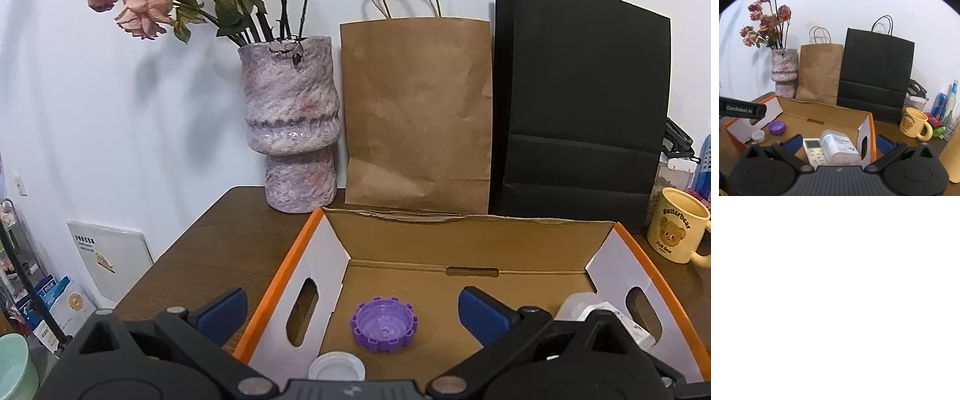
- Give the depth of the surface at (888, 79) relative to the camera.
(a) 88.1 centimeters
(b) 56.4 centimeters
(c) 36.1 centimeters
- c
- Work out how far the yellow bear mug at (913, 123) is from the surface at (888, 79).
(a) 17.8 centimeters
(b) 6.1 centimeters
(c) 3.6 centimeters
(d) 10.4 centimeters
- a
- Say the depth of the yellow bear mug at (913, 123).
(a) 31.8 centimeters
(b) 17.1 centimeters
(c) 59.3 centimeters
(d) 9.2 centimeters
- a
- Where along the depth axis is the surface at (818, 96), counting from the camera?
(a) 23.5 centimeters
(b) 47.5 centimeters
(c) 95.9 centimeters
(d) 193.4 centimeters
- b
- The surface at (911, 177) or the surface at (816, 151): which one is farther away from the camera?
(a) the surface at (816, 151)
(b) the surface at (911, 177)
- a
- Checking: how far is the surface at (867, 58) from the surface at (818, 96)?
(a) 13.9 centimeters
(b) 25.7 centimeters
- b
